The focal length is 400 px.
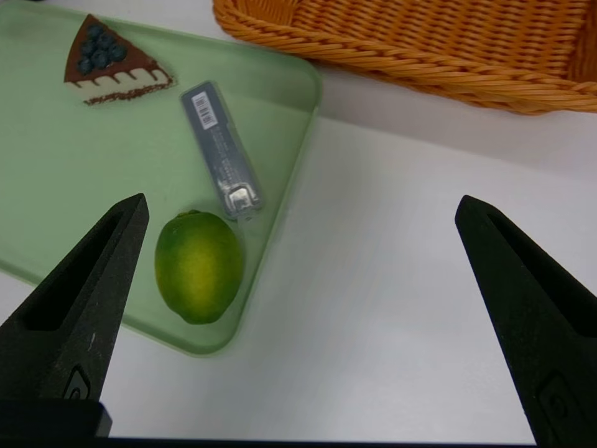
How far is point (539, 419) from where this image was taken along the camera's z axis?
0.270 ft

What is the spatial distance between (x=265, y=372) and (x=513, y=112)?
0.939ft

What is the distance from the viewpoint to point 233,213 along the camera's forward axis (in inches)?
13.03

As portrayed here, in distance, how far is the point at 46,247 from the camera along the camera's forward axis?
14.31 inches

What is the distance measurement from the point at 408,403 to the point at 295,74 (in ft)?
0.929

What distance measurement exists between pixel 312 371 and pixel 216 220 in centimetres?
13.9

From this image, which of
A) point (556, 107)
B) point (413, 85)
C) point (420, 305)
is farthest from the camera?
point (413, 85)

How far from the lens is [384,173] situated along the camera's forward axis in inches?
13.29

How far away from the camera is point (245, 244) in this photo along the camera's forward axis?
33.9 cm

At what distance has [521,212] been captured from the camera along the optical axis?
0.319 m

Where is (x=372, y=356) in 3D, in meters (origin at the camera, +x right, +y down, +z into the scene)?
(0.056, 0.102, 0.313)

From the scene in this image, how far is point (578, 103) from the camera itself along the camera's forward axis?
0.244m

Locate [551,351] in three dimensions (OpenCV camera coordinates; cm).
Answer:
(4.7, 2.4, 7.9)

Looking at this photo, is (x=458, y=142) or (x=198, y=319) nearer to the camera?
(x=198, y=319)

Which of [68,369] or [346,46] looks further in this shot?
[346,46]

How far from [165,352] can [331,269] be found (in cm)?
15.7

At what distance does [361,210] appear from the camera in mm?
334

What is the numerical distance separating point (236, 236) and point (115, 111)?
17.7cm

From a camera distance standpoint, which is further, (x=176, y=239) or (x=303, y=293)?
(x=303, y=293)

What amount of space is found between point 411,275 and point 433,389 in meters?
0.085

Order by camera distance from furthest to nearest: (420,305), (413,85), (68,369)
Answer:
(413,85), (420,305), (68,369)

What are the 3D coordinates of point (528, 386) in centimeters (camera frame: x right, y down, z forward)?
(4.7, 3.3, 8.6)

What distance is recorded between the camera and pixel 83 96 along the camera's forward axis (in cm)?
36.5
